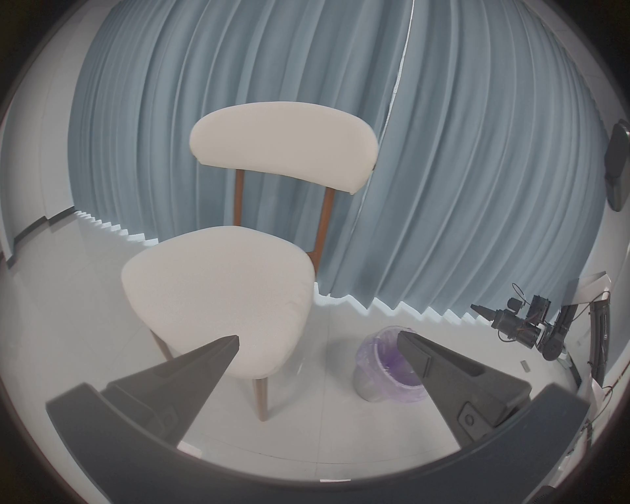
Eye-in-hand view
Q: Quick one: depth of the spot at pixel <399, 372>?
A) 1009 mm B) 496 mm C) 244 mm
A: B)
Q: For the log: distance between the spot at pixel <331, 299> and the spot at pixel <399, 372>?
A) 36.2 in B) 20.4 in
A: B)
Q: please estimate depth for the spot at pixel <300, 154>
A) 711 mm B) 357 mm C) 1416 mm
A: B)
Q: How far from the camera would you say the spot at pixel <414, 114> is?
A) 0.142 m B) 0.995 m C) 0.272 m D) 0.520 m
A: D)
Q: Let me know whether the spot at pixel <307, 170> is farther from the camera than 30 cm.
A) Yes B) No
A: A)
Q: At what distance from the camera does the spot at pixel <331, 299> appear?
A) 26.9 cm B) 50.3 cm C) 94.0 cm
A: C)
